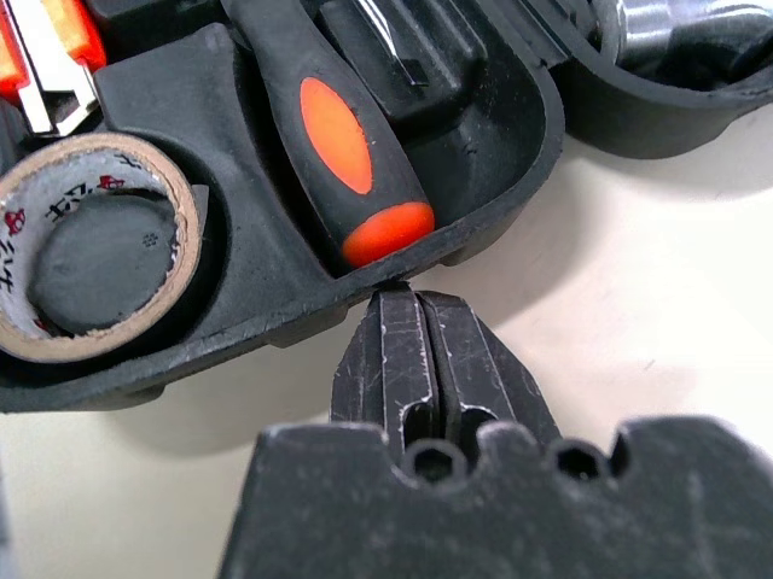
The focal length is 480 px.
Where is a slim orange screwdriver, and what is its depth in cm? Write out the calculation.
Location: (353, 168)
Edge pixels: (282, 139), (369, 95)
Apparent size = sqrt((369 - 282)**2 + (139 - 95)**2) = 97 px
Actual size ~ 2.4 cm
Distance = focal length * actual size / apparent size = 480 * 2.4 / 97 = 11.9 cm
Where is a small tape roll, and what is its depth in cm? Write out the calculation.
Location: (46, 186)
Edge pixels: (101, 134), (101, 354)
Apparent size = 354 - 134 = 220 px
Actual size ~ 5.2 cm
Distance = focal length * actual size / apparent size = 480 * 5.2 / 220 = 11.3 cm
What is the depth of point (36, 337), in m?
0.10
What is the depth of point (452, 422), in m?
0.07
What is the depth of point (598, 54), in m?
0.12
